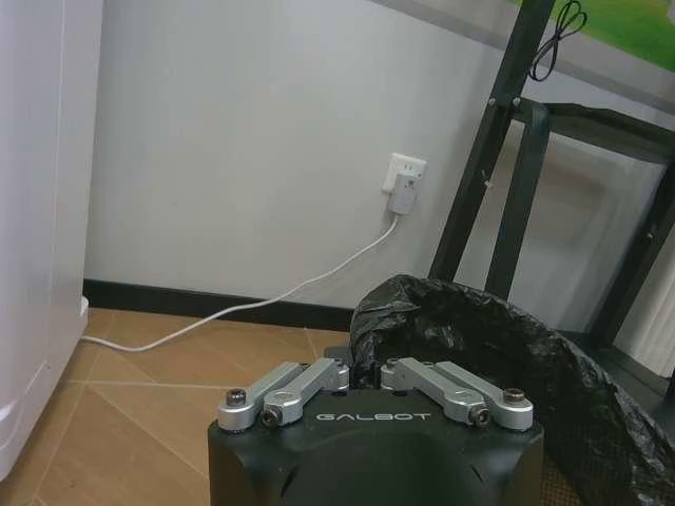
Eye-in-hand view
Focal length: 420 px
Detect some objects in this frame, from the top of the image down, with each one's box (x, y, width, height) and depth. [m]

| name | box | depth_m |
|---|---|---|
| white appliance | [0, 0, 102, 480] | 0.353 |
| black metal rack | [429, 0, 246, 356] | 0.696 |
| white wall outlet | [382, 153, 45, 41] | 0.885 |
| white power plug | [387, 173, 34, 42] | 0.885 |

